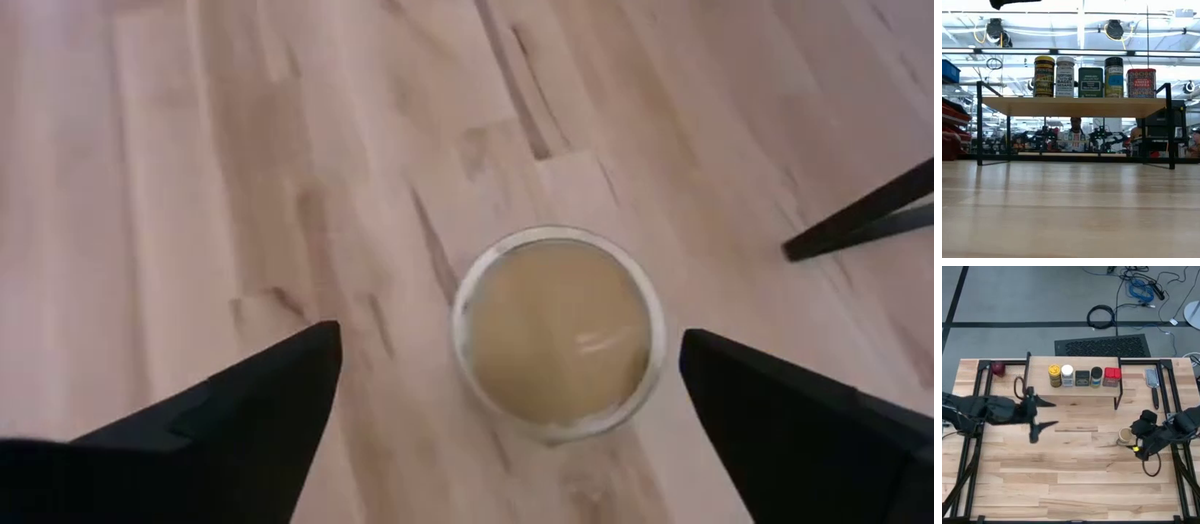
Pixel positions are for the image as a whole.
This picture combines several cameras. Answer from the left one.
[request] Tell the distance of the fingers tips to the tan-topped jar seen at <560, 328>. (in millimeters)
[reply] 23
